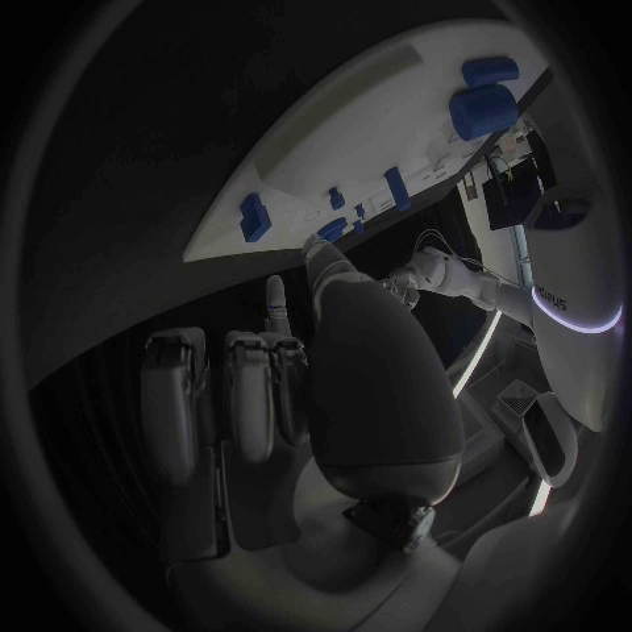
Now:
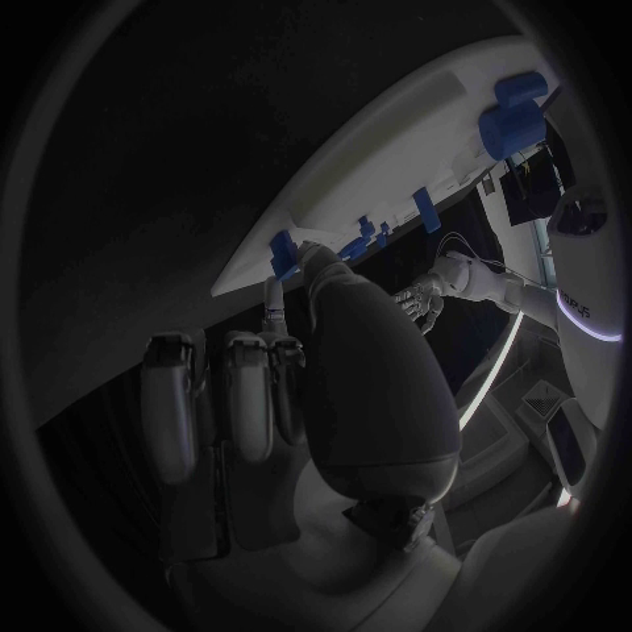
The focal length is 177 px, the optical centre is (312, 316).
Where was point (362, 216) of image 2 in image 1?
[332, 187]
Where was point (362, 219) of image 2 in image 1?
[332, 190]
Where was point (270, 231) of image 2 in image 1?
[240, 192]
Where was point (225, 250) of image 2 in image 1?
[197, 211]
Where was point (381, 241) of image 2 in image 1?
[358, 229]
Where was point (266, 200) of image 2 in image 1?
[237, 161]
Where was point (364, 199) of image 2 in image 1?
[331, 167]
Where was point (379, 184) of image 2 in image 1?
[347, 153]
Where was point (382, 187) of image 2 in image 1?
[350, 157]
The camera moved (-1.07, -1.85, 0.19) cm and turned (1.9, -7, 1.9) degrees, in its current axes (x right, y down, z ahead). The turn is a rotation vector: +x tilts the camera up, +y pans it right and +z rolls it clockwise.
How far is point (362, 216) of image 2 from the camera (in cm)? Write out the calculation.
Same point in image 1: (332, 187)
Lens distortion: too large to triangulate
Estimated depth ≈ 14.1 cm
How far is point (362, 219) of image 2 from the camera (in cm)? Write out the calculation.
Same point in image 1: (332, 190)
Lens distortion: too large to triangulate
Estimated depth ≈ 14.1 cm
